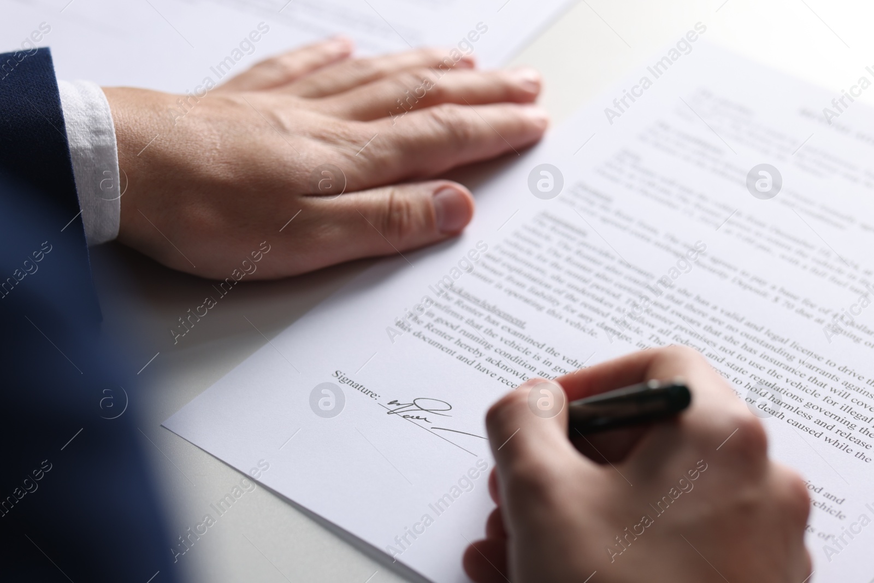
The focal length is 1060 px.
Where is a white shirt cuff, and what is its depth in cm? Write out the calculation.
Pixel: (93, 157)
Endpoints: (81, 80), (105, 241)
Apparent size = sqrt((105 - 81)**2 + (241 - 80)**2) = 163 px
Real size ~ 7.5 cm
Depth = focal length * real size / apparent size = 1060 * 7.5 / 163 = 48.8 cm
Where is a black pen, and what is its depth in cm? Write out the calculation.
Pixel: (629, 406)
Endpoints: (569, 420), (690, 393)
Apparent size = sqrt((690 - 569)**2 + (420 - 393)**2) = 124 px
Real size ~ 4.5 cm
Depth = focal length * real size / apparent size = 1060 * 4.5 / 124 = 38.5 cm
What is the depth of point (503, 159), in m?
0.585
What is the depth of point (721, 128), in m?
0.583
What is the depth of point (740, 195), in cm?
54.9
